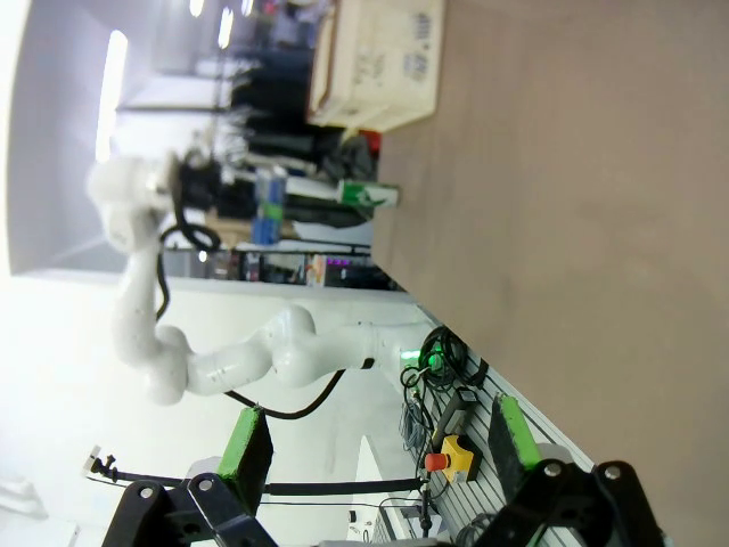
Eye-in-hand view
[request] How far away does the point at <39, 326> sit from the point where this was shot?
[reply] roughly 1.53m
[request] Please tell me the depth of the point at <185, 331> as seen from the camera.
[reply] roughly 1.72m
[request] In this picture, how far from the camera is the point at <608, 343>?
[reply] roughly 0.32m
